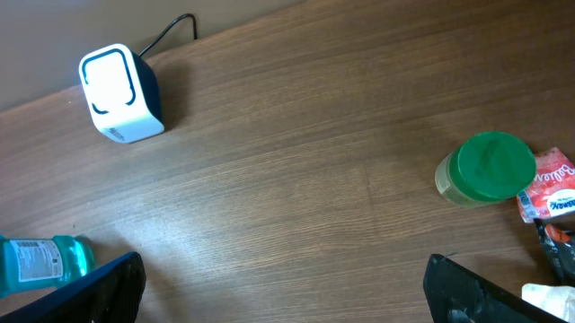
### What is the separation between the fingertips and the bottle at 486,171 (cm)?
26.3 cm

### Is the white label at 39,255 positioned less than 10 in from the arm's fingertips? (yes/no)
no

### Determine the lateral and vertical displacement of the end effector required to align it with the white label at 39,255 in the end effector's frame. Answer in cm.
left: 32.1 cm / down: 19.6 cm

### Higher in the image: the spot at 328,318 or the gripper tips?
the gripper tips

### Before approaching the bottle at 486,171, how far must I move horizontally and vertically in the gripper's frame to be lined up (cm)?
right: 19.0 cm / down: 5.2 cm

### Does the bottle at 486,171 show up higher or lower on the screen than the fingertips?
higher

